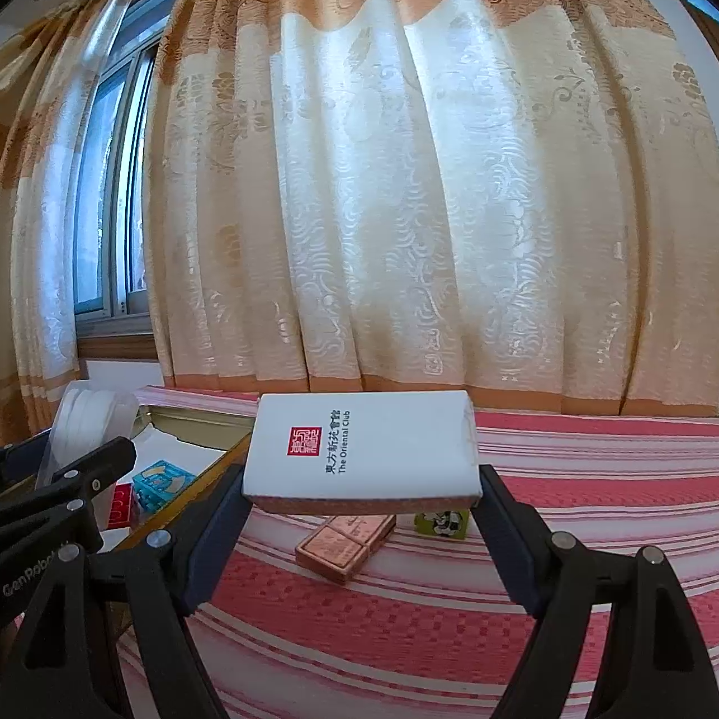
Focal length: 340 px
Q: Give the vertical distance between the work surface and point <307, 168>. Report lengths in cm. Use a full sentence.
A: Relative to the work surface, the height of point <307, 168> is 35.9 cm.
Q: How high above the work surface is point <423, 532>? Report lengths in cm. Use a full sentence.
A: Point <423, 532> is 0.0 cm above the work surface.
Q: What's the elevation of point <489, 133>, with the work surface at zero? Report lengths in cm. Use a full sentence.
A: Relative to the work surface, the height of point <489, 133> is 40.4 cm.
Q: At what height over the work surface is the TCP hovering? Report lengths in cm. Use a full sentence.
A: The fingertips are 11.5 cm off the work surface.
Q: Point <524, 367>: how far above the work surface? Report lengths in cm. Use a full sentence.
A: Measured up from the work surface, point <524, 367> is at 6.8 cm.
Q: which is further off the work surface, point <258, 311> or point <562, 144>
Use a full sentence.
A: The one that's higher is point <562, 144>.
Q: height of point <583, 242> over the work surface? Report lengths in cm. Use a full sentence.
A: Point <583, 242> is 25.7 cm above the work surface.
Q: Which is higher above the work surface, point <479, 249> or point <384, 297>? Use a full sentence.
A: The one that's higher is point <479, 249>.
